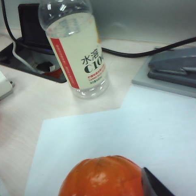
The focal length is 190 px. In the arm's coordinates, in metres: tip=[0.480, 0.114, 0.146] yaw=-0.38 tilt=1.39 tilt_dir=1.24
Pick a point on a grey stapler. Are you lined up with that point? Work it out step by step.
Grey stapler: pixel (185, 67)
Spot straight below the gripper: (83, 192)
Offset right in the image ~ 0.118 m
Offset up in the image ~ 0.156 m
Image right, in the arm's axes = (cos(yaw), sin(yaw)) = (cos(-0.38), sin(-0.38)) = (0.929, -0.371)
Image up, in the arm's axes = (-sin(yaw), cos(yaw)) = (0.371, 0.929)
Move = offset right * image right + offset up * image up = 0.118 * (0.929, -0.371) + 0.156 * (0.371, 0.929) = (0.167, 0.101) m
Goal = tip + move = (0.480, 0.114) + (0.167, 0.101) = (0.647, 0.215) m
Length of the move = sqrt(0.167**2 + 0.101**2) = 0.195 m
Lined up (within 0.02 m)? 0.195 >= 0.02, so no
